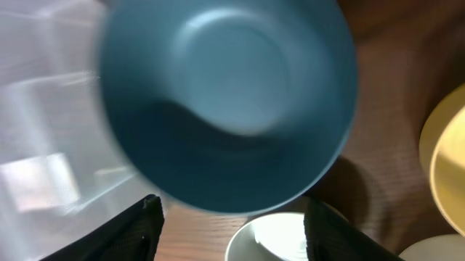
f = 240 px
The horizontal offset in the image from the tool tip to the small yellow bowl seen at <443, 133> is 5 inches right.
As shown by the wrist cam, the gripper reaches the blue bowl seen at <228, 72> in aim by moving up.
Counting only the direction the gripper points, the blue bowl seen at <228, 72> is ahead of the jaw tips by 5 inches.
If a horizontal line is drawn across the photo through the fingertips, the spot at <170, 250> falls below it.
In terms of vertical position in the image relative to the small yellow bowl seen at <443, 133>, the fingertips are further down.
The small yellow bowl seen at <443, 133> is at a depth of 5 inches.
